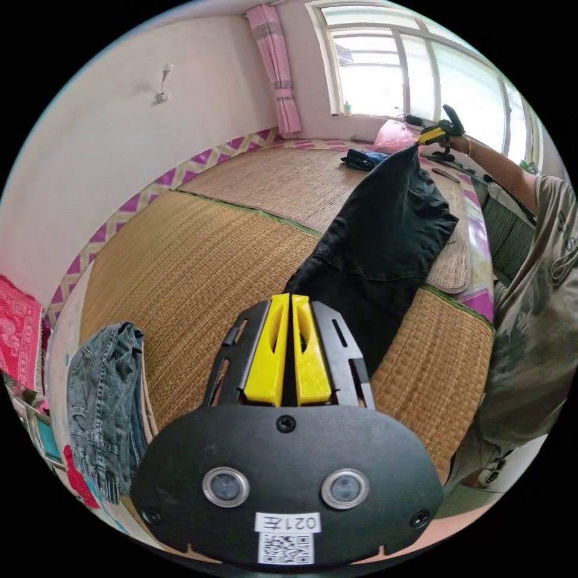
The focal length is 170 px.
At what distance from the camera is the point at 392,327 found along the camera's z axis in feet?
0.88

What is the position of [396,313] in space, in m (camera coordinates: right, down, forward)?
(0.198, 0.037, 0.279)

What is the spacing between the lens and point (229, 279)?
0.41 meters

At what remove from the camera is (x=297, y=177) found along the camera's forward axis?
0.75 metres

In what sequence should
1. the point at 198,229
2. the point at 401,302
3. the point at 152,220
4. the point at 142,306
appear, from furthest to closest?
1. the point at 152,220
2. the point at 198,229
3. the point at 142,306
4. the point at 401,302

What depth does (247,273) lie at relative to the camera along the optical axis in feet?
1.33

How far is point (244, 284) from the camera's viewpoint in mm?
387

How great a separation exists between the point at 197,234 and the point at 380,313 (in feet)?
2.15

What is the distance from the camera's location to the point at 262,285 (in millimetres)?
376

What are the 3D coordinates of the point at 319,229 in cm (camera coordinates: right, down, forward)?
(8.3, -18.4, 46.1)

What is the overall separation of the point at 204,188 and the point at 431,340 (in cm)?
140.8

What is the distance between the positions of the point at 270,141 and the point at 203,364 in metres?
2.68

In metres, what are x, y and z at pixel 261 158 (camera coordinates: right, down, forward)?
(-0.253, -1.182, 1.202)

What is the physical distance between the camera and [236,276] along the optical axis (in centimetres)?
40.6

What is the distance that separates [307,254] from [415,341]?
0.999 feet

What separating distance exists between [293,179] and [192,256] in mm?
614

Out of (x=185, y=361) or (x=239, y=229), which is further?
(x=239, y=229)

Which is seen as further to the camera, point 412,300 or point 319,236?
point 319,236

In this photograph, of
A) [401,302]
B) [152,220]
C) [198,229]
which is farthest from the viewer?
[152,220]

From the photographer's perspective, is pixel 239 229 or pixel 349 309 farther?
pixel 239 229

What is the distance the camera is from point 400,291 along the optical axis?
298mm

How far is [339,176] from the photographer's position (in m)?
0.69

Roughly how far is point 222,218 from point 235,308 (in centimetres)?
43.7
